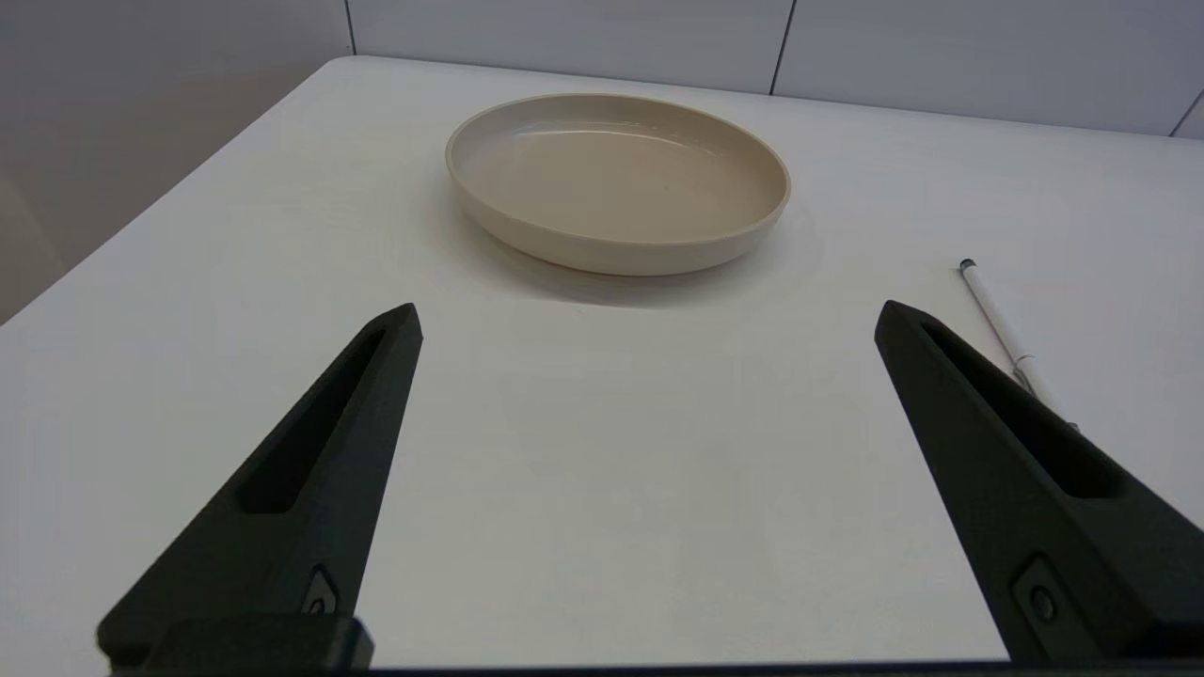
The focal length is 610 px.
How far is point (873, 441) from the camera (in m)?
0.26
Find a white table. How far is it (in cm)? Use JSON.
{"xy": [188, 282], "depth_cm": 30.3}
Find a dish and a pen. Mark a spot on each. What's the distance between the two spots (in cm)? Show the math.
Dish: pixel (619, 180), depth ≈ 41.2 cm
Pen: pixel (998, 323), depth ≈ 33.1 cm
Difference in the image plane ≈ 23.0 cm
Depth difference = 41.2 - 33.1 = 8.1 cm
Total distance = sqrt(difference in the image plane^2 + depth difference^2) = sqrt(23.0^2 + 8.1^2) = 24.4 cm
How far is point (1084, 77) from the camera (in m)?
0.57
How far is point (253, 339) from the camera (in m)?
0.28
